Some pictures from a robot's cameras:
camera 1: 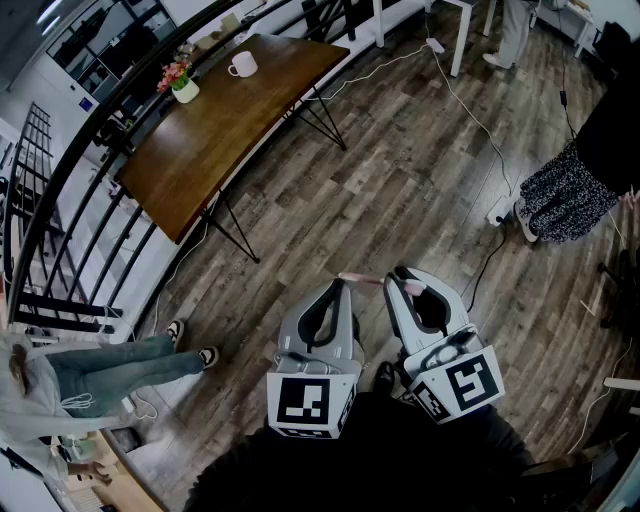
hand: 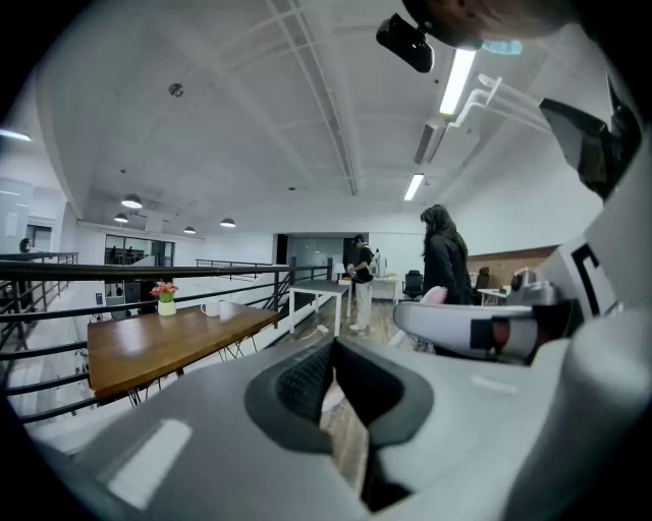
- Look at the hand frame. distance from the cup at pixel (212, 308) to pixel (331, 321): 2.27m
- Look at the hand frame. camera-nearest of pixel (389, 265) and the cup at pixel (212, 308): the cup at pixel (212, 308)
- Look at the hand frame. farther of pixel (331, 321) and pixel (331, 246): pixel (331, 246)
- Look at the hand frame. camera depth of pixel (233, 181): 3.93m
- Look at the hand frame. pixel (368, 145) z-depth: 2.58m
